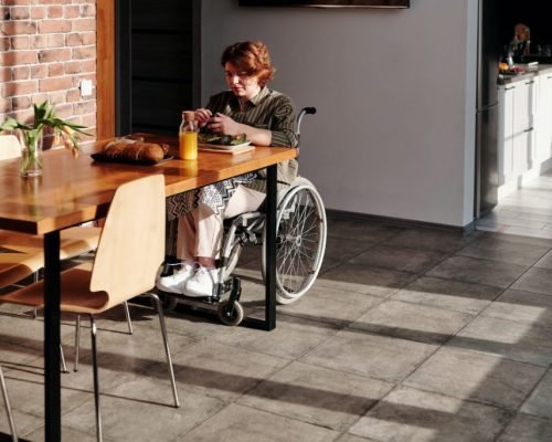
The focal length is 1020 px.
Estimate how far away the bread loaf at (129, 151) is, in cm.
396.3
